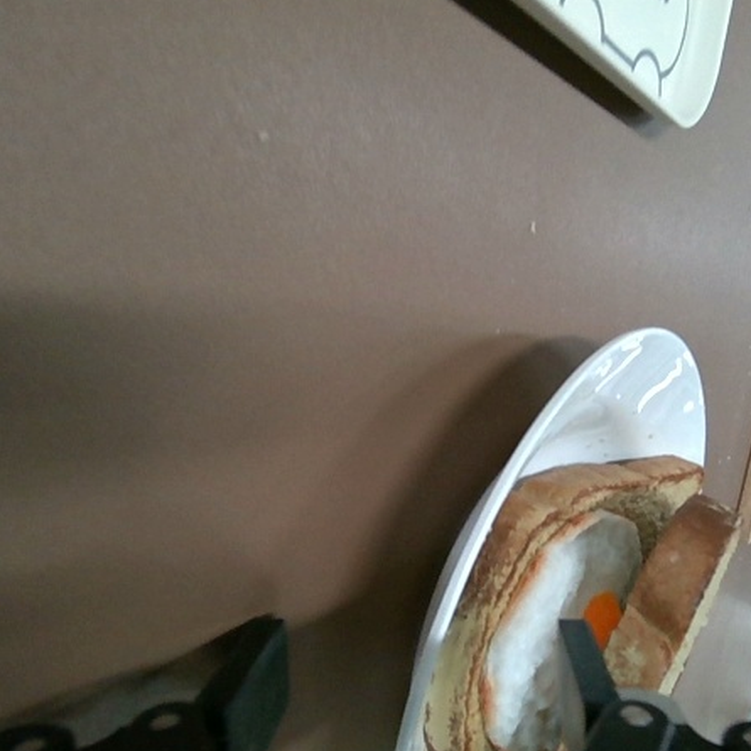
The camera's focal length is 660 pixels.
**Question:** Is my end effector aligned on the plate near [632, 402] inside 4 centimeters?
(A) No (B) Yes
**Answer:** A

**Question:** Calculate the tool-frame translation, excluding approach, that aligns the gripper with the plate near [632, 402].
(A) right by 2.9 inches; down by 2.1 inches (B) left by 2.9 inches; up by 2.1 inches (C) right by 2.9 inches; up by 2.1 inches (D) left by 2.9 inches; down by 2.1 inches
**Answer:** C

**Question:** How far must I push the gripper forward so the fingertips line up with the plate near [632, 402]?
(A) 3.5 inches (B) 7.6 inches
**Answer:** A

